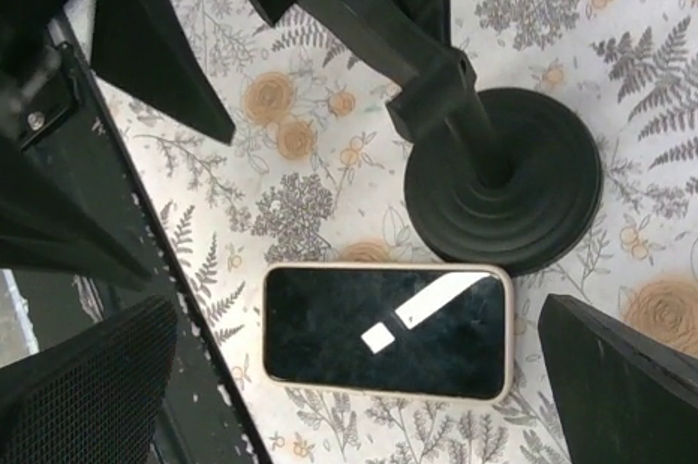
- left/right distance from the fingertips to the phone stand near <504, 171>
- Right 3.1 inches
- How much farther forward along the gripper's pointing direction is the phone stand near <504, 171> than the fingertips?
- ~6.7 inches
